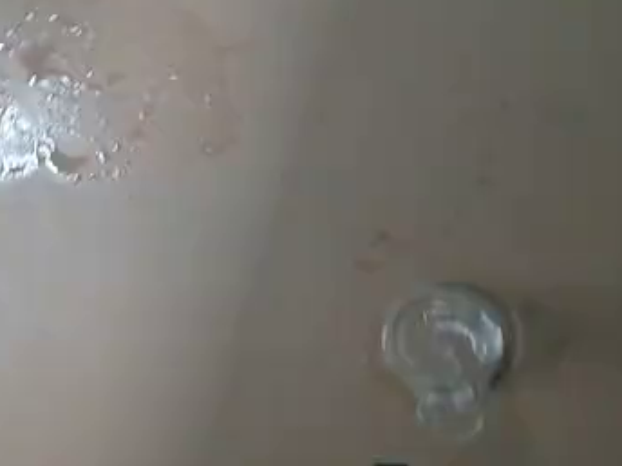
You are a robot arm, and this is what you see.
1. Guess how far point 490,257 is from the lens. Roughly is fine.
I'd say 53cm.
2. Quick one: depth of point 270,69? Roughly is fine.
Around 53cm.
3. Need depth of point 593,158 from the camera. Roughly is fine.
About 51cm from the camera.
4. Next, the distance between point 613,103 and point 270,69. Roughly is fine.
About 24cm.
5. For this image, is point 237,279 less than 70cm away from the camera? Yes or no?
yes
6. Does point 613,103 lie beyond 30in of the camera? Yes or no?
no
